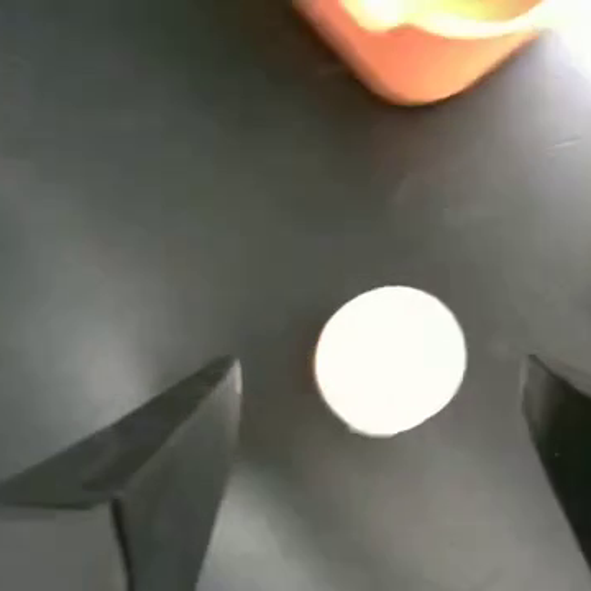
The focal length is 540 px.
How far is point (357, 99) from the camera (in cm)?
25.6
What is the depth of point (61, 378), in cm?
22.0
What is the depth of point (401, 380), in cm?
16.8
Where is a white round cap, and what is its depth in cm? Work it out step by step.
Location: (389, 350)
Edge pixels: (325, 402), (452, 317)
Span in the image = sqrt((452 - 325)**2 + (402 - 317)**2) = 153 px
True span ~ 4.9 cm
Distance from the camera = focal length * true span / span in the image = 540 * 4.9 / 153 = 17.3 cm
